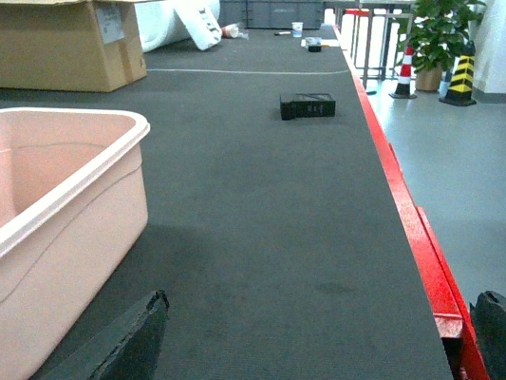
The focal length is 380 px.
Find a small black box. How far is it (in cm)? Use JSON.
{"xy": [296, 105], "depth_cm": 92.8}
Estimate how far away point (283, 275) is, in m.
0.431
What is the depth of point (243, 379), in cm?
32.0
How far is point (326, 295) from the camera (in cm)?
40.3
